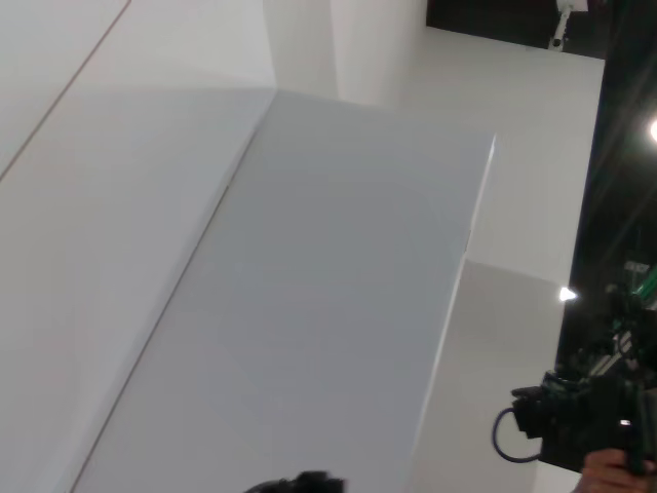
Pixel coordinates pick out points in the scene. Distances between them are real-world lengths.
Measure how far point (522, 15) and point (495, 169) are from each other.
Around 685 millimetres
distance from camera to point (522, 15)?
Around 2437 millimetres
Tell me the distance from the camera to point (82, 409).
Around 741 millimetres
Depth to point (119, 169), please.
Around 702 millimetres
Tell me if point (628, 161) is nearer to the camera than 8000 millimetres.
Yep
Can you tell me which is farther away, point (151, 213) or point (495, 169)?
Point (495, 169)
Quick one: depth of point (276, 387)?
Around 815 millimetres
